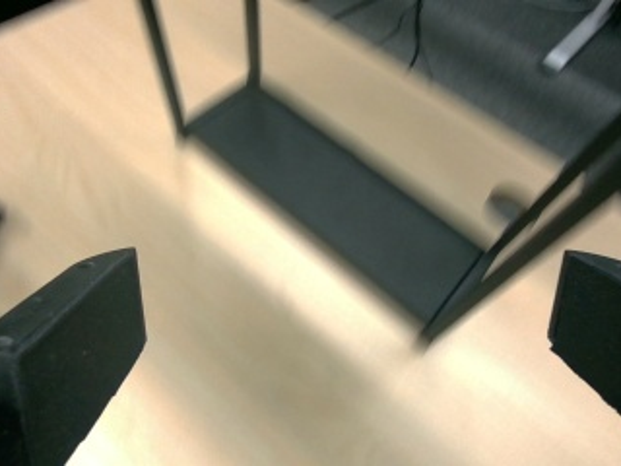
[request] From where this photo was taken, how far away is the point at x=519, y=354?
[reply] Maybe 14.0 inches.
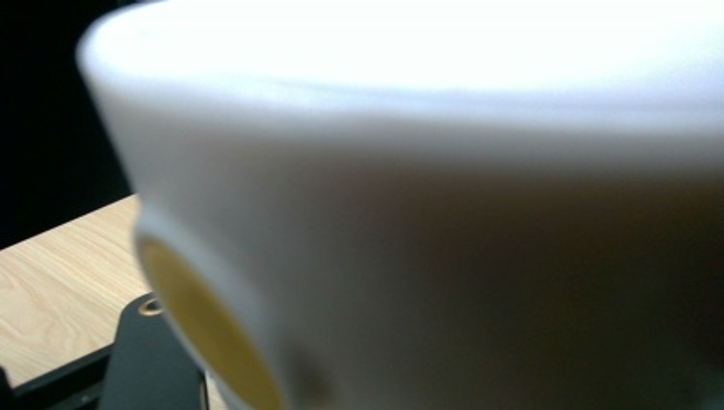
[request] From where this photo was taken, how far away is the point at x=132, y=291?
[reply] Maybe 15.1 inches.
